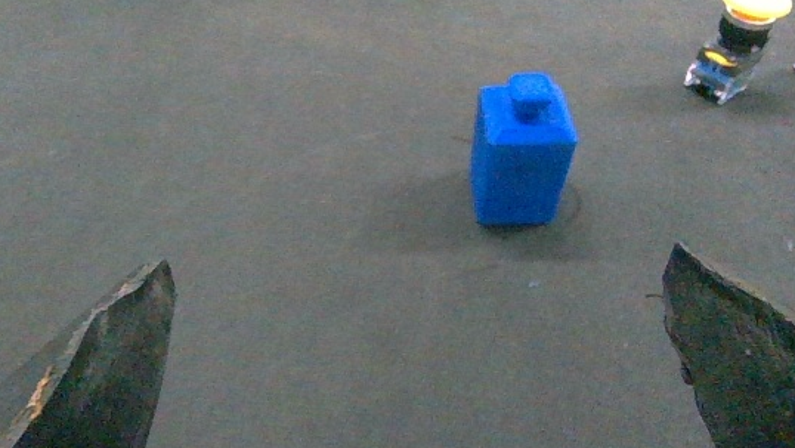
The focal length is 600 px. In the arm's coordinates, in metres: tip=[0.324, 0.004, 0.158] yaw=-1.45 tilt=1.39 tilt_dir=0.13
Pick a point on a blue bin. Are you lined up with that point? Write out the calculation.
Blue bin: pixel (523, 132)
Where the gripper would land if lowered vertically: below the image
Gap right in the image: about 0.071 m
Gap up in the image: about 0.179 m
Image right, in the arm's axes = (cos(yaw), sin(yaw)) = (cos(-1.45), sin(-1.45)) = (0.121, -0.993)
Image up, in the arm's axes = (-sin(yaw), cos(yaw)) = (0.993, 0.121)
Move = gap right * image right + gap up * image up = 0.071 * (0.121, -0.993) + 0.179 * (0.993, 0.121) = (0.186, -0.049) m
New position = tip + move = (0.324, 0.004) + (0.186, -0.049) = (0.510, -0.045) m
Distance to move = sqrt(0.186^2 + (-0.049)^2) = 0.192 m
Lined up (within 0.02 m)? 0.192 >= 0.02, so no
